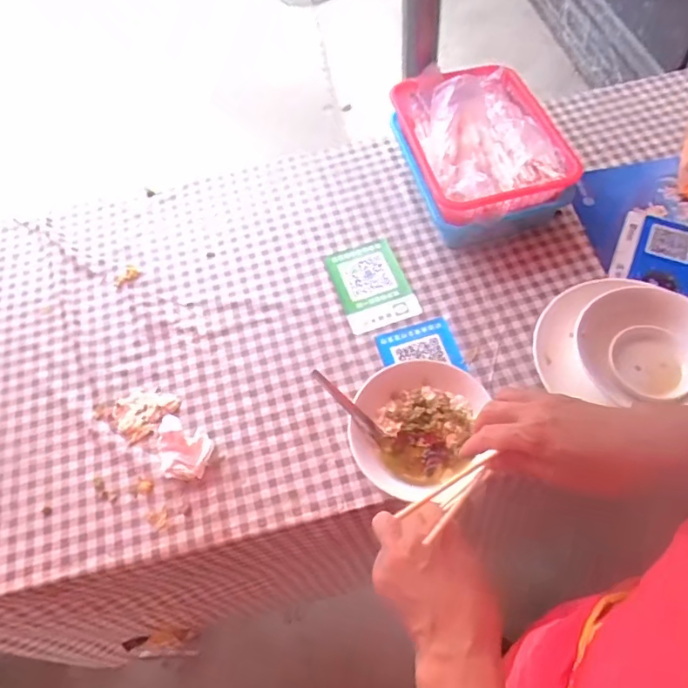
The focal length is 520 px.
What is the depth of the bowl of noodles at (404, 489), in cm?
61.1
